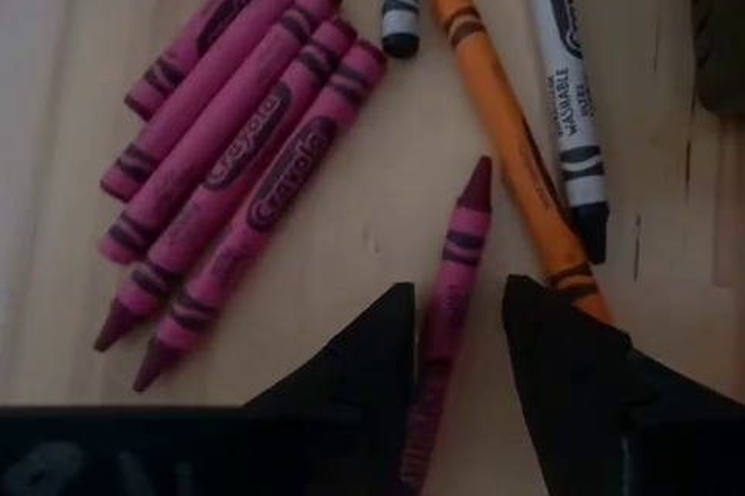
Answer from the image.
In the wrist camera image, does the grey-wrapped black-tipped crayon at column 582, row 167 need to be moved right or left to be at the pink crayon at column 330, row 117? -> Left.
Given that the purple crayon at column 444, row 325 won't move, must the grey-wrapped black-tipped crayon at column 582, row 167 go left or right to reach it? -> Left.
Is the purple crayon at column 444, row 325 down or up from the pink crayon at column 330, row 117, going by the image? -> Down.
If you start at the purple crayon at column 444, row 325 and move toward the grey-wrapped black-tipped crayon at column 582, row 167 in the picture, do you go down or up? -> Up.
